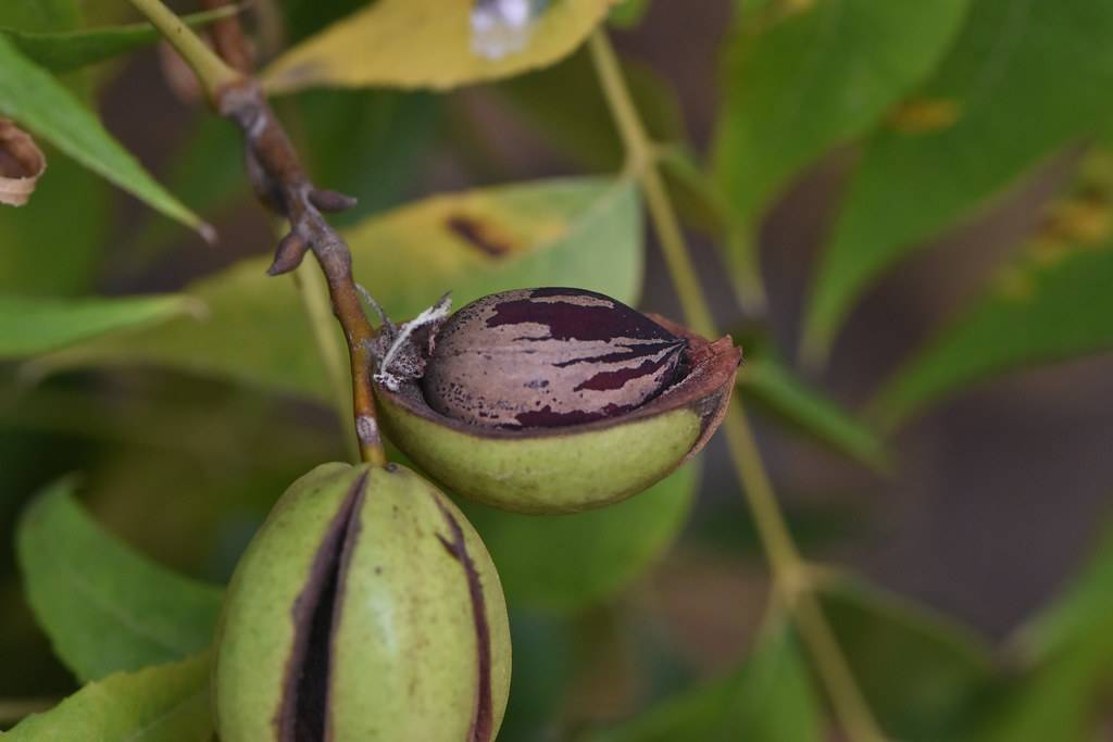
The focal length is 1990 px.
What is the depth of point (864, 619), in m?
0.388
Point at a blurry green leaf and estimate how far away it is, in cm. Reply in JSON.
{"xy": [403, 276], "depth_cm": 31.2}
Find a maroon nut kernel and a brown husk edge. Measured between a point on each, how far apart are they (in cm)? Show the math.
Maroon nut kernel: pixel (549, 360), depth: about 24.0 cm
Brown husk edge: pixel (683, 394), depth: about 24.1 cm
Difference in the image plane: about 1.7 cm
Depth difference = 24.1 - 24.0 = 0.1 cm
Straight-line distance = sqrt(difference in the image plane^2 + depth difference^2) = sqrt(1.7^2 + 0.1^2) = 1.7 cm
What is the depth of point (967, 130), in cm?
33.9
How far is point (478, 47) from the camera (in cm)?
29.7
